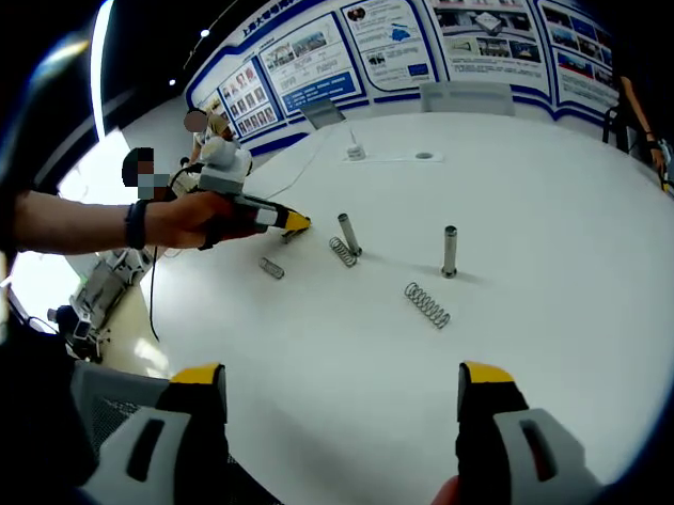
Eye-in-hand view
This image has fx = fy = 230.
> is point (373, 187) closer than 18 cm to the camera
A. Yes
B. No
B.
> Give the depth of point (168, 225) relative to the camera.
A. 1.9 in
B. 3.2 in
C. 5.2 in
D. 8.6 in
D.
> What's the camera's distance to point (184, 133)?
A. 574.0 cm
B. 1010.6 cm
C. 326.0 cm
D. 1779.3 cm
C.
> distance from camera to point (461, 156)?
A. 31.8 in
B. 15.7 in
B.
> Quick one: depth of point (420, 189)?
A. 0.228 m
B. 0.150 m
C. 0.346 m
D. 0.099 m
C.
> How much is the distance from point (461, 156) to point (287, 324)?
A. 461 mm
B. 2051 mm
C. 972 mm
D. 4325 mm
A.
